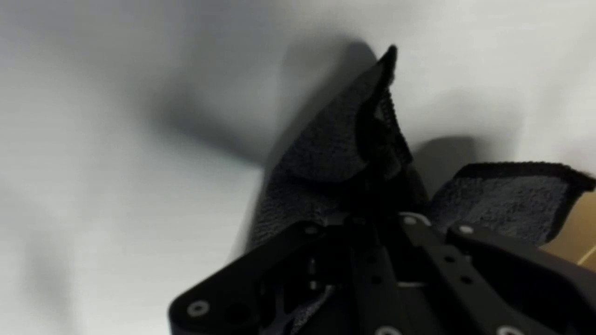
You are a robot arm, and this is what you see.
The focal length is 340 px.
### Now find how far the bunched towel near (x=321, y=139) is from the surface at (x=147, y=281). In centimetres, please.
The 3D distance between the surface at (x=147, y=281) and the bunched towel near (x=321, y=139) comes to 11.7 centimetres.

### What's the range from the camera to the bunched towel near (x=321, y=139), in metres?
Measured from the camera, the bunched towel near (x=321, y=139) is 0.156 metres away.

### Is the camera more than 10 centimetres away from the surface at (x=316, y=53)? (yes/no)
yes

